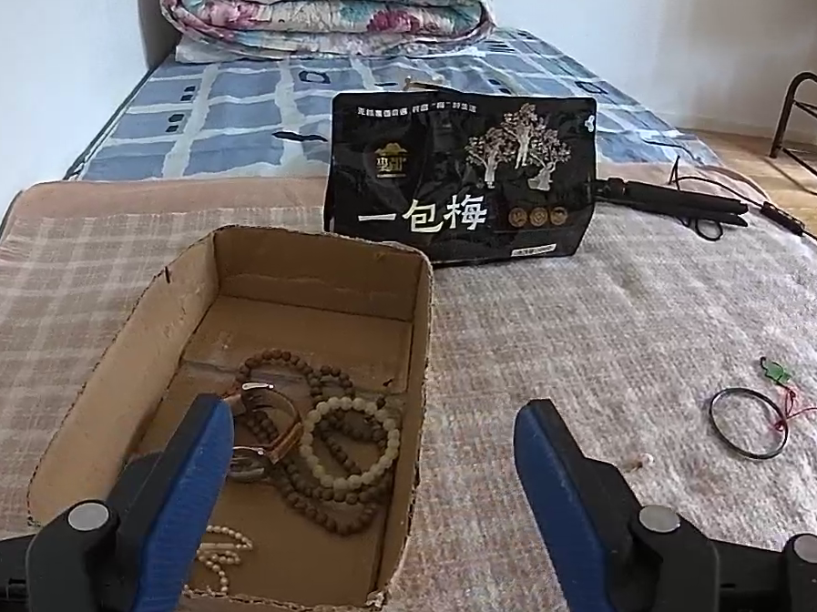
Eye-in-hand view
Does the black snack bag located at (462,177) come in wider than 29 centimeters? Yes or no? No
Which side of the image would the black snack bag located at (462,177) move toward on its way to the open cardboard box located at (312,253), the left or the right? left
